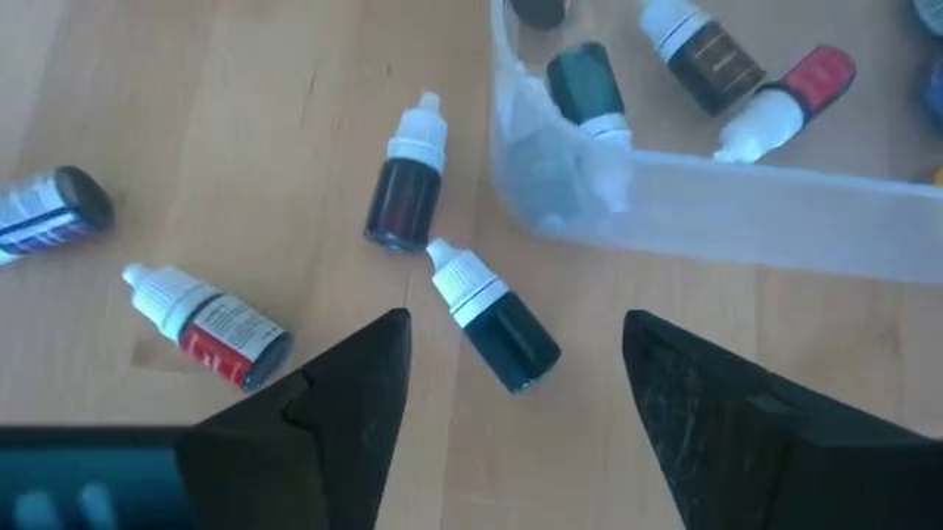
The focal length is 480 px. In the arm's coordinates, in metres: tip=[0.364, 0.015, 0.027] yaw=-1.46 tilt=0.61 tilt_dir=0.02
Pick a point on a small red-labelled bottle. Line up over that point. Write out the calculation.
Small red-labelled bottle: pixel (790, 100)
Spot straight below the gripper: (503, 354)
Error right in the image ≈ 0.085 m
Error up in the image ≈ 0.074 m
Image right, in the arm's axes = (cos(yaw), sin(yaw)) = (cos(-1.46), sin(-1.46)) = (0.111, -0.994)
Image up, in the arm's axes = (-sin(yaw), cos(yaw)) = (0.994, 0.111)
Move = error right × image right + error up × image up = 0.085 × (0.111, -0.994) + 0.074 × (0.994, 0.111) = (0.083, -0.076) m
Goal = tip + move = (0.364, 0.015) + (0.083, -0.076) = (0.447, -0.061) m
Distance to move = √(0.083² + (-0.076)²) = 0.113 m
Lined up before moving (within 0.02 m)? 0.113 ≥ 0.02, so no
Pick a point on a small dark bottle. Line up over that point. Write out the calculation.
Small dark bottle: pixel (410, 174)
Spot straight below the gripper: (503, 354)
Error right in the image ≈ -0.028 m
Error up in the image ≈ 0.050 m
Image right, in the arm's axes = (cos(yaw), sin(yaw)) = (cos(-1.46), sin(-1.46)) = (0.111, -0.994)
Image up, in the arm's axes = (-sin(yaw), cos(yaw)) = (0.994, 0.111)
Move = error right × image right + error up × image up = -0.028 × (0.111, -0.994) + 0.050 × (0.994, 0.111) = (0.047, 0.033) m
Goal = tip + move = (0.364, 0.015) + (0.047, 0.033) = (0.411, 0.048) m
Distance to move = √(0.047² + 0.033²) = 0.057 m
Lined up before moving (within 0.02 m)? 0.057 ≥ 0.02, so no
